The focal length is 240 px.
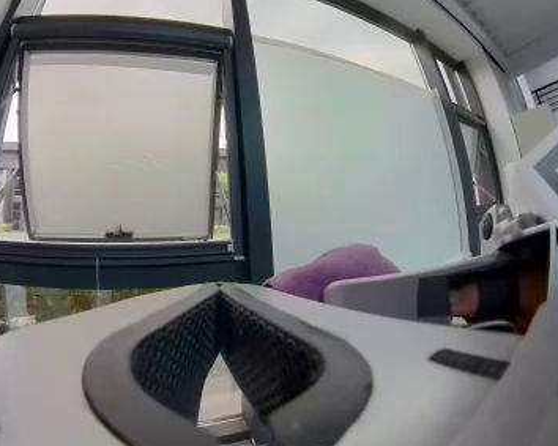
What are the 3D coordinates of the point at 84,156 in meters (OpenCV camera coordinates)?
(-0.713, -0.221, 0.668)

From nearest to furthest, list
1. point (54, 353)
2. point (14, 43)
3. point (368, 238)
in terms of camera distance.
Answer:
point (54, 353), point (14, 43), point (368, 238)

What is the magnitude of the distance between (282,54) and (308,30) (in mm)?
334

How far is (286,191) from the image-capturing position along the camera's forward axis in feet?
2.95

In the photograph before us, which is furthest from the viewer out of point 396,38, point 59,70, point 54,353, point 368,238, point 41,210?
point 396,38

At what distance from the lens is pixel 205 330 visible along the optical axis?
0.10m

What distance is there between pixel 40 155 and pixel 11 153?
11.2 cm

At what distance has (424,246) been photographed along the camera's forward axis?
53.27 inches

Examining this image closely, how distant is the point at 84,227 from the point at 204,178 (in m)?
0.53

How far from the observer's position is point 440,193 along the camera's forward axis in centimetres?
146.3

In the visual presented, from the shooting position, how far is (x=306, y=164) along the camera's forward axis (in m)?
0.95

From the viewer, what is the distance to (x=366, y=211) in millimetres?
1114

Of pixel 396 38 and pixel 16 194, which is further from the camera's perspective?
pixel 396 38

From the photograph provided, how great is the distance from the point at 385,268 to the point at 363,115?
117.1 centimetres

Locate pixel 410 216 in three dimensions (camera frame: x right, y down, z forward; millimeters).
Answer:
(714, -14, 1287)

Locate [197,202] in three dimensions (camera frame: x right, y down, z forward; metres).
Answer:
(-0.330, -0.078, 0.940)

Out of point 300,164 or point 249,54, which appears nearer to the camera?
point 249,54

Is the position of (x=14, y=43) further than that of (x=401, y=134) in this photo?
No

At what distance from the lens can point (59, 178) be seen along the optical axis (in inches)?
25.42

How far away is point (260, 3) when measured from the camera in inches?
35.32

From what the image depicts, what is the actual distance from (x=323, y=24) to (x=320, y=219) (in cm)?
112.3

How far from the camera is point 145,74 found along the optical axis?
2.221 feet

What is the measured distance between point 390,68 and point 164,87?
57.94 inches
